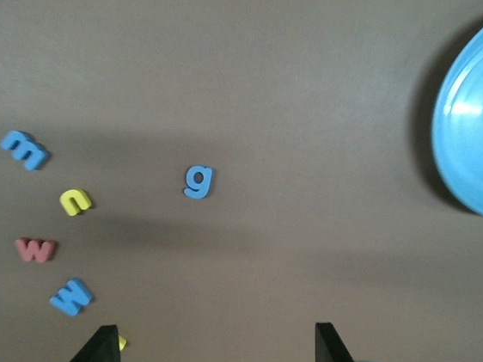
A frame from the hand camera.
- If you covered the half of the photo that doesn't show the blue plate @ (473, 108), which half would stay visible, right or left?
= right
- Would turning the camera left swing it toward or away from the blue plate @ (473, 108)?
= away from
